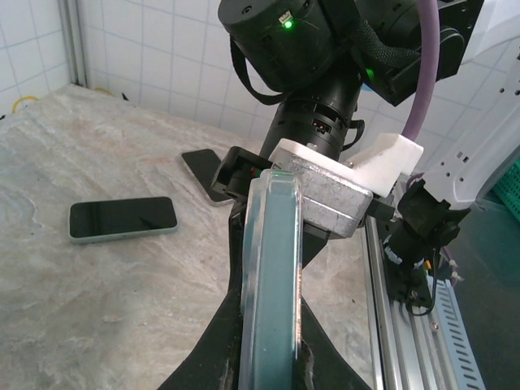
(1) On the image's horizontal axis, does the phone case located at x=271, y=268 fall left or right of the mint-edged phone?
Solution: right
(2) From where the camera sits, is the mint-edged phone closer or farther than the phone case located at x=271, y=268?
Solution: farther
